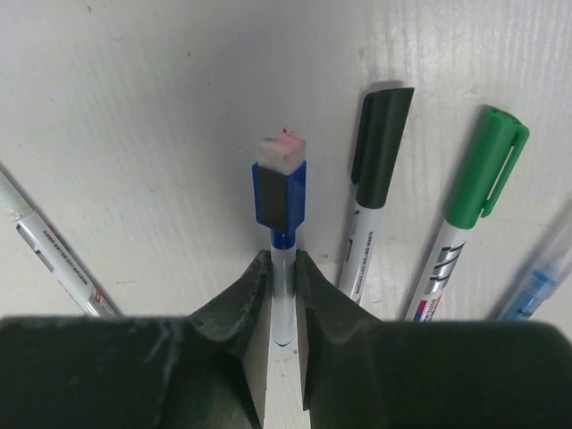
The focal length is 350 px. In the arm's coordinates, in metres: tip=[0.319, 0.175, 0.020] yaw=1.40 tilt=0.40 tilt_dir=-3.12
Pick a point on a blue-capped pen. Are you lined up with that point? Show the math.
Blue-capped pen: at (280, 202)
Where the gripper would land: (284, 258)
Gap right in the image ≈ 0.002 m
Gap up in the image ≈ 0.037 m
Image right, in the arm's axes = (cos(yaw), sin(yaw)) = (cos(1.40), sin(1.40)) = (0.170, 0.985)
Image up, in the arm's axes = (-sin(yaw), cos(yaw)) = (-0.985, 0.170)
Move = gap right × image right + gap up × image up = 0.002 × (0.170, 0.985) + 0.037 × (-0.985, 0.170) = (-0.036, 0.008) m
New position = tip + move = (0.319, 0.175) + (-0.036, 0.008) = (0.283, 0.183) m
Distance to move = √((-0.036)² + 0.008²) = 0.037 m
Lined up (within 0.02 m)? 0.037 ≥ 0.02, so no
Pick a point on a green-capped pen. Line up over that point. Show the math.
Green-capped pen: at (478, 169)
Where the gripper would land: (284, 258)
Gap right in the image ≈ 0.067 m
Gap up in the image ≈ 0.045 m
Image right, in the arm's axes = (cos(yaw), sin(yaw)) = (cos(1.40), sin(1.40)) = (0.170, 0.985)
Image up, in the arm's axes = (-sin(yaw), cos(yaw)) = (-0.985, 0.170)
Move = gap right × image right + gap up × image up = 0.067 × (0.170, 0.985) + 0.045 × (-0.985, 0.170) = (-0.033, 0.074) m
New position = tip + move = (0.319, 0.175) + (-0.033, 0.074) = (0.286, 0.249) m
Distance to move = √((-0.033)² + 0.074²) = 0.081 m
Lined up already (within 0.02 m)? 0.081 ≥ 0.02, so no
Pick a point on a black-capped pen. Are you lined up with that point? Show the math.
Black-capped pen: at (378, 162)
Where the gripper would land: (284, 258)
Gap right in the image ≈ 0.033 m
Gap up in the image ≈ 0.047 m
Image right, in the arm's axes = (cos(yaw), sin(yaw)) = (cos(1.40), sin(1.40)) = (0.170, 0.985)
Image up, in the arm's axes = (-sin(yaw), cos(yaw)) = (-0.985, 0.170)
Move = gap right × image right + gap up × image up = 0.033 × (0.170, 0.985) + 0.047 × (-0.985, 0.170) = (-0.041, 0.040) m
New position = tip + move = (0.319, 0.175) + (-0.041, 0.040) = (0.278, 0.215) m
Distance to move = √((-0.041)² + 0.040²) = 0.057 m
Lined up (within 0.02 m)? 0.057 ≥ 0.02, so no
